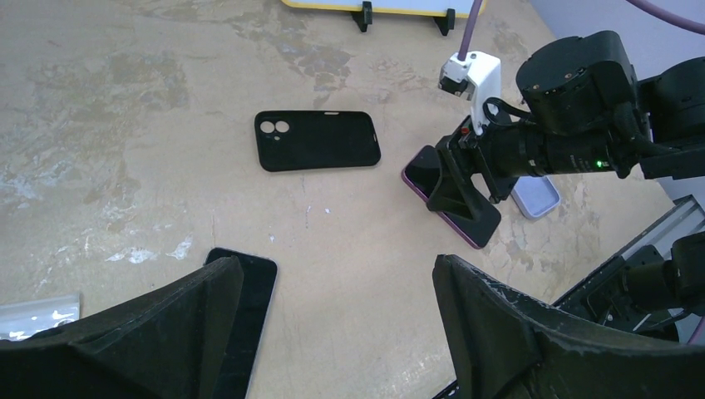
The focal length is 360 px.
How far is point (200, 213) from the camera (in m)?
0.362
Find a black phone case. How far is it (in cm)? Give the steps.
Position in the image: (329, 140)
Edges: (257, 142), (375, 135)
Apparent size = √((375 - 257)² + (142 - 135)²) = 118 px
True size ≈ 15.0 cm
Depth = focal length × true size / apparent size = 360 × 15.0 / 118 = 45.8 cm
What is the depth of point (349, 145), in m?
0.449
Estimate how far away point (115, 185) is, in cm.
34.4
